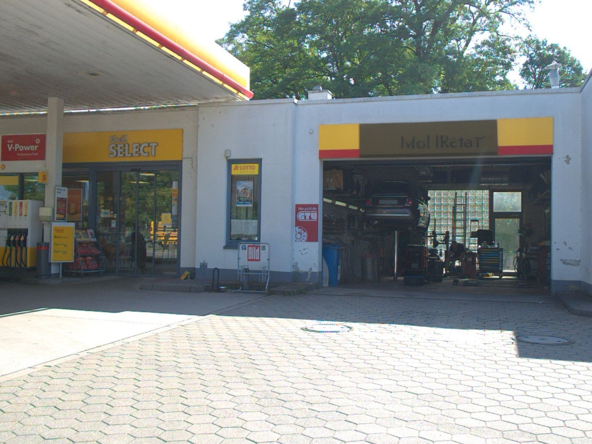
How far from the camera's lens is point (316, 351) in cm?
765

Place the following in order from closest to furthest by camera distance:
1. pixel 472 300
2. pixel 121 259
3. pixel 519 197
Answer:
pixel 472 300 < pixel 121 259 < pixel 519 197

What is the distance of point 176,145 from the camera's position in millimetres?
16570

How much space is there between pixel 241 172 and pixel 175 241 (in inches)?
113

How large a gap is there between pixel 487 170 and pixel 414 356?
16.7 meters

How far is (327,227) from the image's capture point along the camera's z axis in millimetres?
16905

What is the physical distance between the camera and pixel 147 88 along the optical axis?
15036mm

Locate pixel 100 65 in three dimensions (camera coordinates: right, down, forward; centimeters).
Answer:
(-415, -316, 1307)

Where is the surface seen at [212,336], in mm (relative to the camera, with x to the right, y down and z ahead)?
(-1157, 1507, 8536)

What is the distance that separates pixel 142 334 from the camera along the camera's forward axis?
8877 mm

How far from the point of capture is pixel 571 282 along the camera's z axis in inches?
538

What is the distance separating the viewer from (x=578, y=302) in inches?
462

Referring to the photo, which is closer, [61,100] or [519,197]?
[61,100]

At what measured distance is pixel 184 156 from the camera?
1653 cm

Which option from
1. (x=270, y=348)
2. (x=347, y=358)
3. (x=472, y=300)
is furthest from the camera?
(x=472, y=300)

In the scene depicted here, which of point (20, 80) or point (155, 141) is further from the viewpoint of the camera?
point (155, 141)

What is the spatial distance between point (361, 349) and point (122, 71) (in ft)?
28.7

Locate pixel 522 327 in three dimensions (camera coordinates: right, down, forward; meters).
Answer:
(3.50, 1.55, 9.49)

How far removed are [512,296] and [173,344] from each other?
29.0 ft

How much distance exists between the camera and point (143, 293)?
46.8 feet

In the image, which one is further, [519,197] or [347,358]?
[519,197]

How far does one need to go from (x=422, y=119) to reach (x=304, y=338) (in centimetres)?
795

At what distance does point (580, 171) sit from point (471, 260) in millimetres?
8381
